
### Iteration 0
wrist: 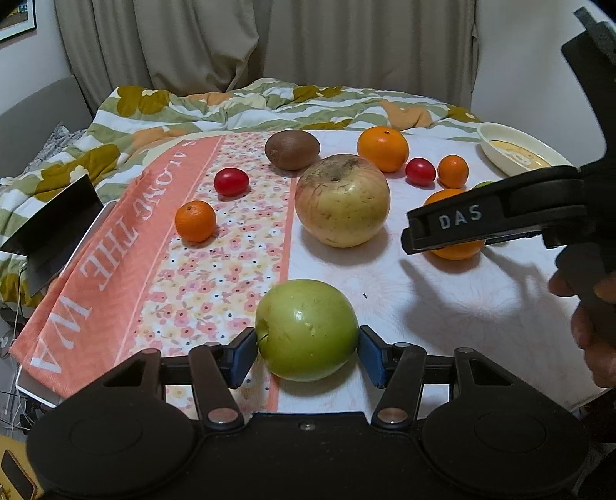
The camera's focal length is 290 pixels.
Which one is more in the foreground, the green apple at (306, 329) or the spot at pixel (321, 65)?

The green apple at (306, 329)

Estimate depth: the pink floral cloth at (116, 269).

203 mm


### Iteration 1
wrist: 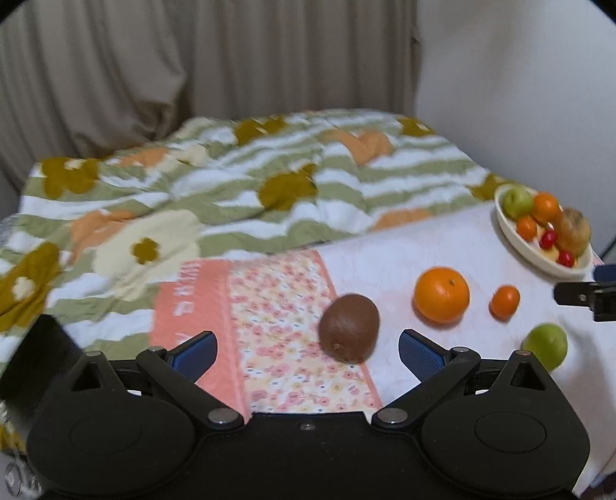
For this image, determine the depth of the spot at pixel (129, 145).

996 mm

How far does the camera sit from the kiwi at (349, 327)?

233 mm

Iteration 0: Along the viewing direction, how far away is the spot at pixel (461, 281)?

199 mm

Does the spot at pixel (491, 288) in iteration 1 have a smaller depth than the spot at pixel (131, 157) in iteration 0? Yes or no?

Yes

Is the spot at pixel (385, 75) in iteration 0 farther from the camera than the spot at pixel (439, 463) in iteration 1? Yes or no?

Yes

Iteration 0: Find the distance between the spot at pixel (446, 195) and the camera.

197 mm

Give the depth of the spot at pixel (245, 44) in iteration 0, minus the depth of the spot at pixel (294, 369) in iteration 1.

732 mm

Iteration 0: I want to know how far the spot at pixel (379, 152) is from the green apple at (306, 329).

227 mm

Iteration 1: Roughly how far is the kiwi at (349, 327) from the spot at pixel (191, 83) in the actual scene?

1242 mm

